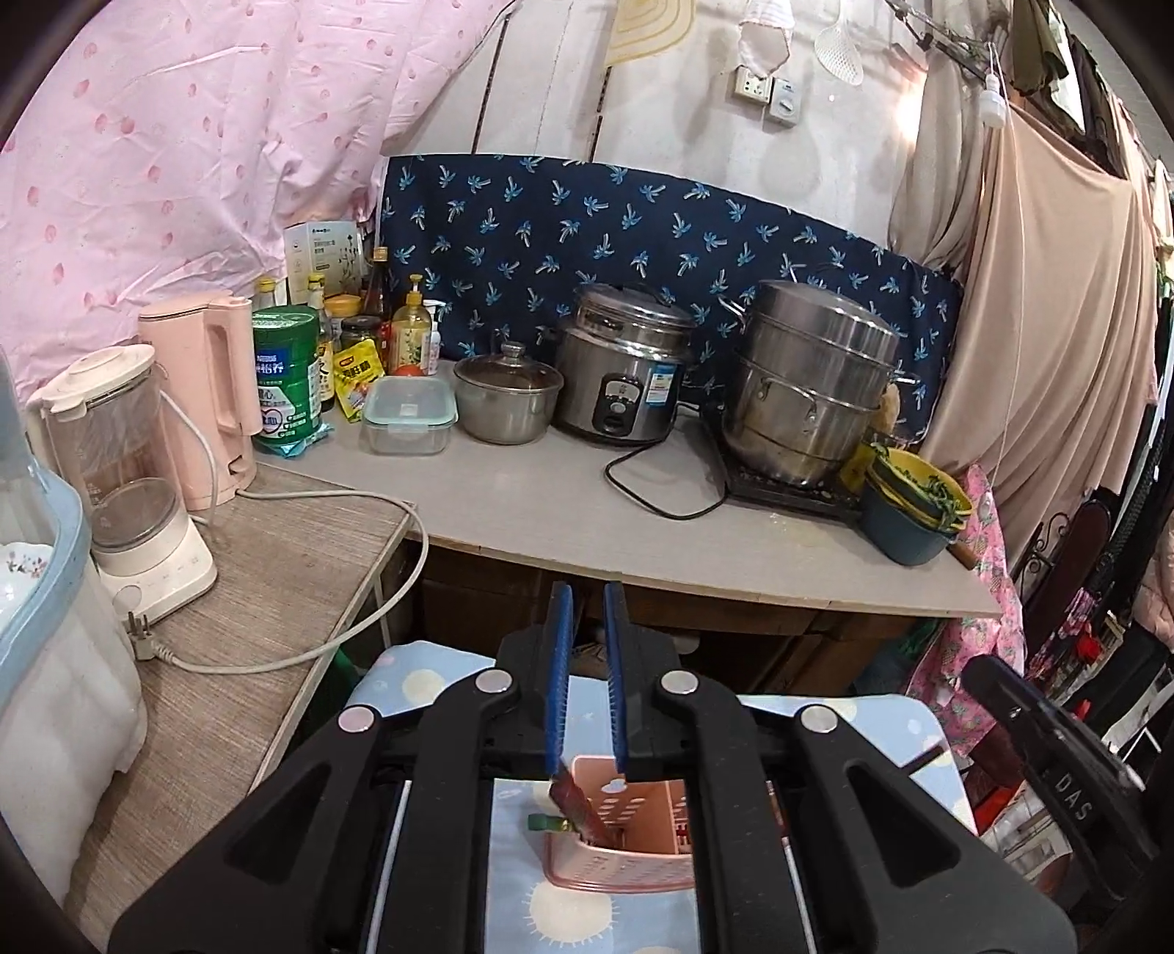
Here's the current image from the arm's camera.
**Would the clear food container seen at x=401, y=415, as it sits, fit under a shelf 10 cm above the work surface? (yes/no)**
Yes

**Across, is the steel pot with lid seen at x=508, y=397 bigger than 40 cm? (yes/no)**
No

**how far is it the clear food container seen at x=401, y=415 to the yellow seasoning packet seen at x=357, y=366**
Approximately 21.9 cm

